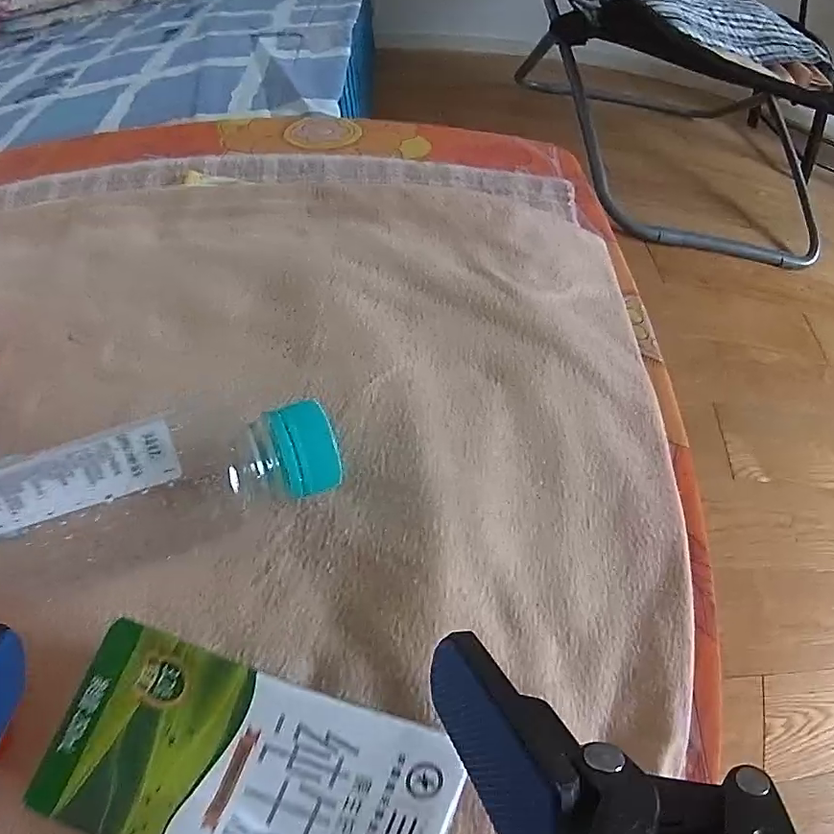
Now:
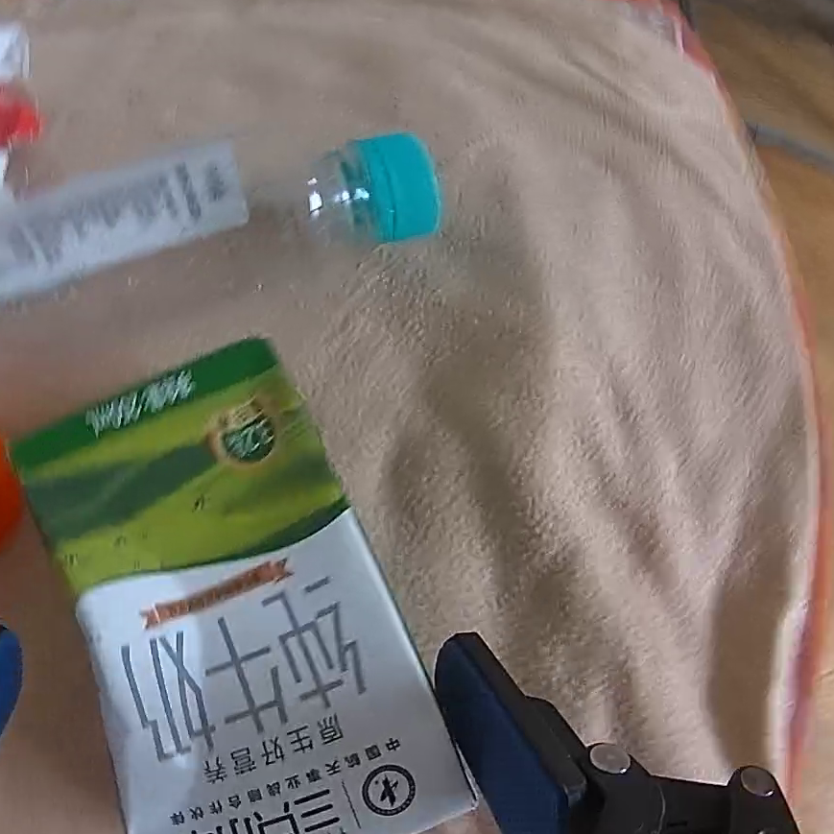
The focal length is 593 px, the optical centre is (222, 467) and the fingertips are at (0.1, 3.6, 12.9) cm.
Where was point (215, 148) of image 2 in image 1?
[150, 420]
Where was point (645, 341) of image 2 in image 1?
[528, 544]
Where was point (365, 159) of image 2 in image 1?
[274, 431]
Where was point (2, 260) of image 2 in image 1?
out of view
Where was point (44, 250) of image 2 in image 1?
[7, 502]
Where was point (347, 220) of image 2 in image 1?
[263, 484]
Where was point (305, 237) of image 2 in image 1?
[230, 487]
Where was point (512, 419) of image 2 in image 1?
[409, 640]
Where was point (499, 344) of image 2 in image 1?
[397, 575]
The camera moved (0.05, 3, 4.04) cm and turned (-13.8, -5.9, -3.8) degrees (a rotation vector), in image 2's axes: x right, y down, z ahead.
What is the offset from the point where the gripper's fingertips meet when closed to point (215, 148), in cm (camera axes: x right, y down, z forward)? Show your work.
Same point in image 1: (150, 420)
Lens distortion: too large to triangulate
Estimated depth ≈ 16.8 cm
Right of the camera ≈ -0.2 cm
Down from the camera ≈ -10.1 cm
From the fingertips = (right, down, depth) − fingertips = (-0.2, -10.1, 16.8) − (0.1, 3.6, 12.9) = (-0.3, -13.7, 3.9) cm
Is that point where the fingertips would close? no
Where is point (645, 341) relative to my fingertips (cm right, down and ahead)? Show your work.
Same point in image 1: (528, 544)
Lens distortion: too large to triangulate
Estimated depth ≈ 14.8 cm
Right of the camera ≈ 13.3 cm
Down from the camera ≈ -4.0 cm
From the fingertips = (right, down, depth) − fingertips = (13.3, -4.0, 14.8) − (0.1, 3.6, 12.9) = (13.2, -7.6, 1.9) cm
Is that point where the fingertips would close? no
